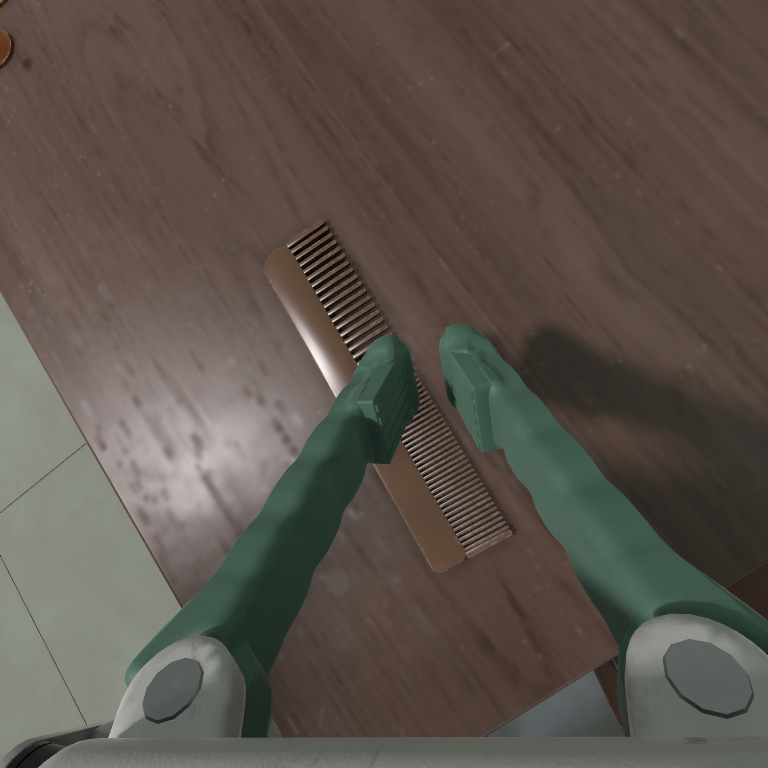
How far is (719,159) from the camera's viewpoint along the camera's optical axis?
0.199 metres

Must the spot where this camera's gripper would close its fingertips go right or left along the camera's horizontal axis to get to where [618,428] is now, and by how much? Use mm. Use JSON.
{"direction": "right", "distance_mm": 85}

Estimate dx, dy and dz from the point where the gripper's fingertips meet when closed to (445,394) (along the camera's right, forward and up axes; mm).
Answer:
(11, 39, -11)

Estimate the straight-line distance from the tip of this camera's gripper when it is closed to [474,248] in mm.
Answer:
75

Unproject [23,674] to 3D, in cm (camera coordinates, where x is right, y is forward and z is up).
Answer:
(-88.1, 111.8, -71.0)

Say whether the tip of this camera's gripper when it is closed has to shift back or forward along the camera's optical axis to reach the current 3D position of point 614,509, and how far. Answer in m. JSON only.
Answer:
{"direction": "back", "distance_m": 0.089}

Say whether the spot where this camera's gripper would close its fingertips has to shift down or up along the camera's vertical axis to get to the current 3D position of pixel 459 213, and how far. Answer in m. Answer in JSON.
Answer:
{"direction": "up", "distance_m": 0.075}

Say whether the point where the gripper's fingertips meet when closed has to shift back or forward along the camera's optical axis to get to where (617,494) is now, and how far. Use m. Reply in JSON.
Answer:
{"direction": "back", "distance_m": 0.086}

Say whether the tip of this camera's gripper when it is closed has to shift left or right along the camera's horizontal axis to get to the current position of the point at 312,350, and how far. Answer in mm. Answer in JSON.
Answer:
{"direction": "left", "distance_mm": 52}

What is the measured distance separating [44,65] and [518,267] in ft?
0.990

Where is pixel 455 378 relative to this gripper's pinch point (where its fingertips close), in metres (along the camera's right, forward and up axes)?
(0.007, -0.022, -0.004)

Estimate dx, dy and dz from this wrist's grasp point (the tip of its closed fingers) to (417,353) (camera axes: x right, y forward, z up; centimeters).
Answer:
(-0.1, 4.2, 0.8)

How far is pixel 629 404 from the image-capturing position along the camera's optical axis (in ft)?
0.654

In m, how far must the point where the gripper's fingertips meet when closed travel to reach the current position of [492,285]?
0.064

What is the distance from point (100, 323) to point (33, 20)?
0.194 m

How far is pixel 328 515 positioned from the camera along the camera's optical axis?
0.119 m

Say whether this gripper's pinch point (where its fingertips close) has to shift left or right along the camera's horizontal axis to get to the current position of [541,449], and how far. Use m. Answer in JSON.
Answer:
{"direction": "right", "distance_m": 0.019}

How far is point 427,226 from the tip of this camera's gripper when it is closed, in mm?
83

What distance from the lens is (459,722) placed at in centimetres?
20.4

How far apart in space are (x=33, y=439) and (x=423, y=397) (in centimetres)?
131.1
